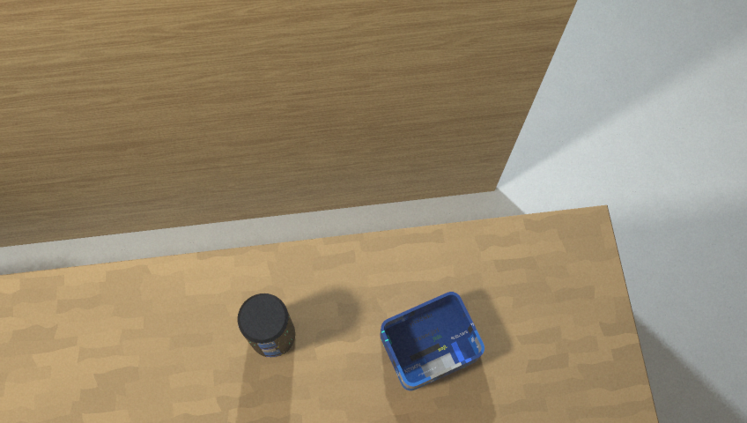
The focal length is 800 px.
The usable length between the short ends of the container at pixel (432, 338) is 11.3 cm.
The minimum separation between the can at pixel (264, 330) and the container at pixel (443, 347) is 12.1 cm.
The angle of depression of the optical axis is 71°.
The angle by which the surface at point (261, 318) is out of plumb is 90°.
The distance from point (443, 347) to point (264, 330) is 26.8 cm.
